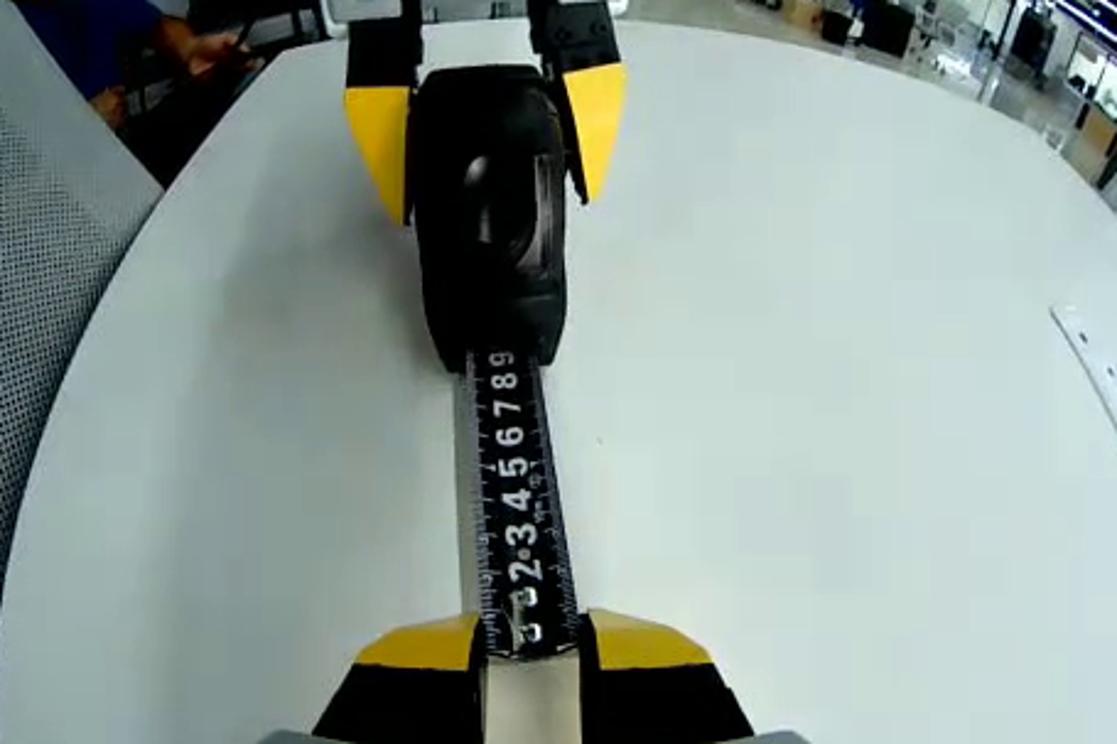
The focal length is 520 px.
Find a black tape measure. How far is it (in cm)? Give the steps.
Pixel: (524, 548)
Edges: (475, 510), (557, 497)
Apparent size = sqrt((557 - 475)^2 + (510 - 497)^2) = 83 px
True size ≈ 2.2 cm
Distance = focal length * true size / apparent size = 520 * 2.2 / 83 = 13.8 cm
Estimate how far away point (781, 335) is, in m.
0.190
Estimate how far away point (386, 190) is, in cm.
15.7
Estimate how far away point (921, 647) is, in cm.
11.3
